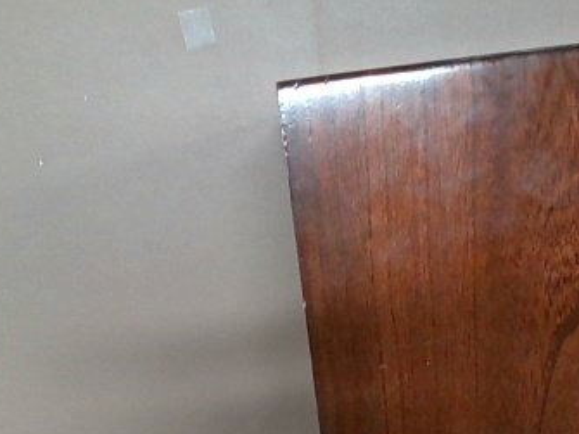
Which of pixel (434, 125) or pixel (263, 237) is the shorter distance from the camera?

pixel (434, 125)

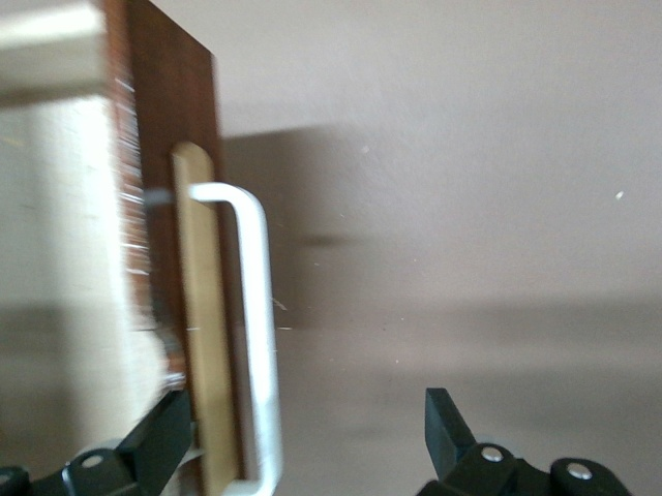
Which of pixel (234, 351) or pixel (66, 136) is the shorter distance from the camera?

pixel (234, 351)

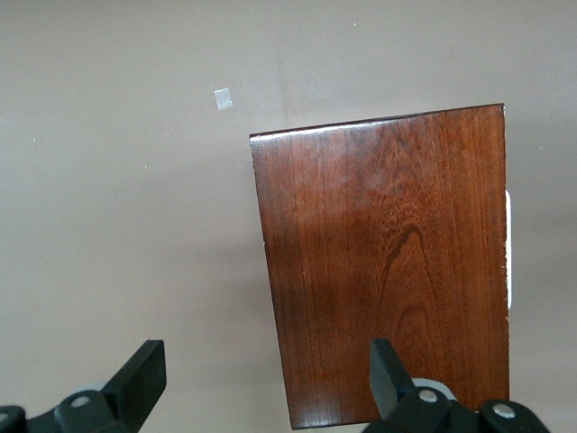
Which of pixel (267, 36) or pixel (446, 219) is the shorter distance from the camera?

pixel (446, 219)

